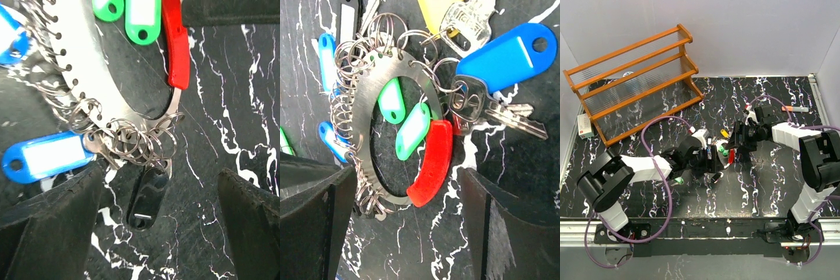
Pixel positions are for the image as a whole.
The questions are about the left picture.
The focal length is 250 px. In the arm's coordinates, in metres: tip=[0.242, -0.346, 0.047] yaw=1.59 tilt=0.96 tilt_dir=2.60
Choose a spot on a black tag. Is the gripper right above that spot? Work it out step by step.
Black tag: pixel (147, 196)
Spot straight below the gripper: (133, 164)
Offset right in the picture ≈ 0.010 m
Offset up in the picture ≈ -0.024 m
Picture right, in the arm's axes = (cos(yaw), sin(yaw)) = (cos(1.59), sin(1.59)) = (-0.019, 1.000)
Picture up, in the arm's axes = (-sin(yaw), cos(yaw)) = (-1.000, -0.019)
Move = offset right × picture right + offset up × picture up = 0.010 × (-0.019, 1.000) + (-0.024) × (-1.000, -0.019) = (0.024, 0.010) m
New position = tip + move = (0.242, -0.346) + (0.024, 0.010) = (0.266, -0.336) m
Length of the move = √(0.024² + 0.010²) = 0.026 m
Lined up (within 0.02 m)? 0.026 ≥ 0.02, so no
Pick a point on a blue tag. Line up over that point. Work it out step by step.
Blue tag: pixel (40, 162)
Spot straight below the gripper: (133, 164)
Offset right in the picture ≈ -0.059 m
Offset up in the picture ≈ 0.008 m
Picture right, in the arm's axes = (cos(yaw), sin(yaw)) = (cos(1.59), sin(1.59)) = (-0.019, 1.000)
Picture up, in the arm's axes = (-sin(yaw), cos(yaw)) = (-1.000, -0.019)
Move = offset right × picture right + offset up × picture up = -0.059 × (-0.019, 1.000) + 0.008 × (-1.000, -0.019) = (-0.007, -0.059) m
New position = tip + move = (0.242, -0.346) + (-0.007, -0.059) = (0.235, -0.405) m
Length of the move = √((-0.007)² + (-0.059)²) = 0.059 m
Lined up to begin with (within 0.02 m)? 0.059 ≥ 0.02, so no
